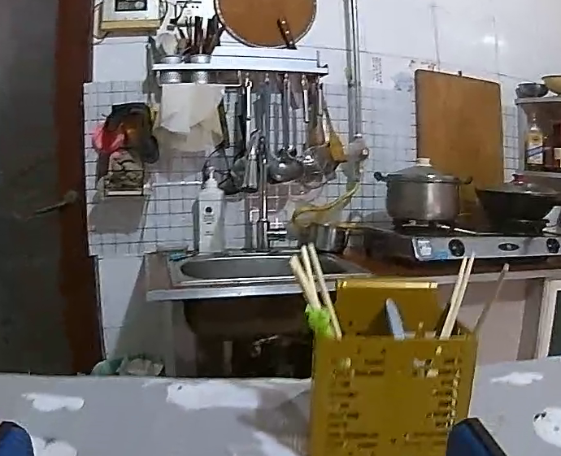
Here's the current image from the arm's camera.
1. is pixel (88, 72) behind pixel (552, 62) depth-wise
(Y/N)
N
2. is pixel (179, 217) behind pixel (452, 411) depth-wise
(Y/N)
Y
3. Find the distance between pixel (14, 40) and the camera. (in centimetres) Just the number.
149
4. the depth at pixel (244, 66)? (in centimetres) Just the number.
162
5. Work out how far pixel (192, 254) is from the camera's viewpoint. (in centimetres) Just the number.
161
